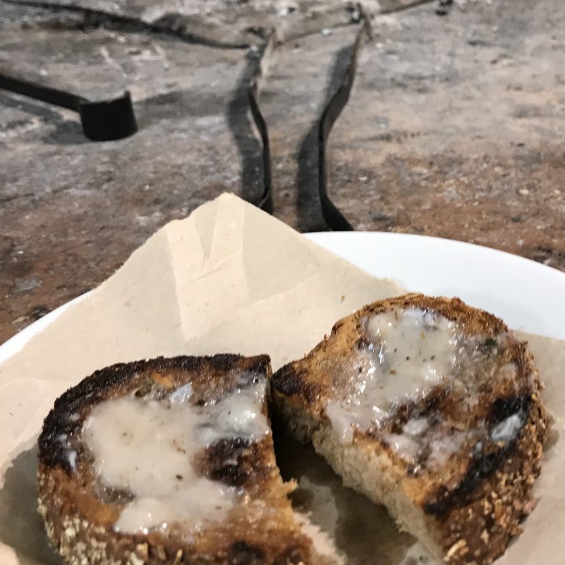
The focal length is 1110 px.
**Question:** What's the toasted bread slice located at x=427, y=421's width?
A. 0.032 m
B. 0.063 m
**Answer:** B. 0.063 m

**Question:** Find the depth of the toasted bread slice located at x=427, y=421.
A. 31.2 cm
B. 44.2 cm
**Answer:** A. 31.2 cm

